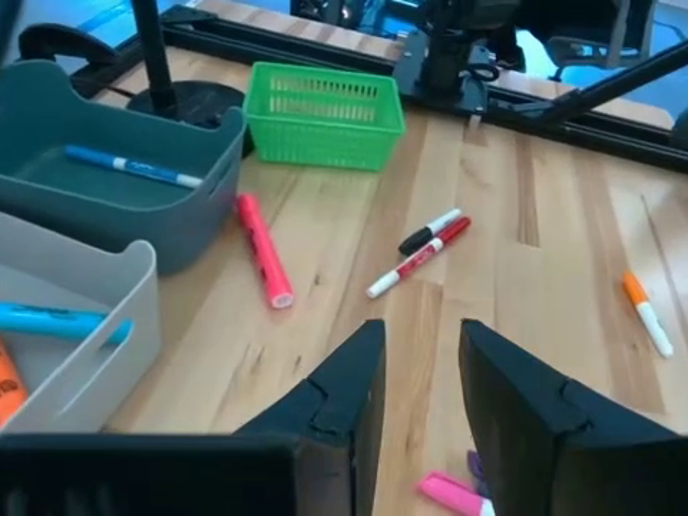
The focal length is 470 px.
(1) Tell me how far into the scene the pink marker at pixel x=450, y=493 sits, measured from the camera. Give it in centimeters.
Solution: around 26.4 centimeters
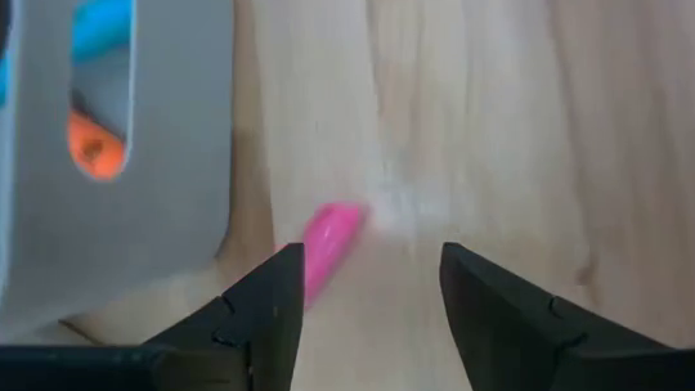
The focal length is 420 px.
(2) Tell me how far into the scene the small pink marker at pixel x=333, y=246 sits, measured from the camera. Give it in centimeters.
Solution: around 14.1 centimeters
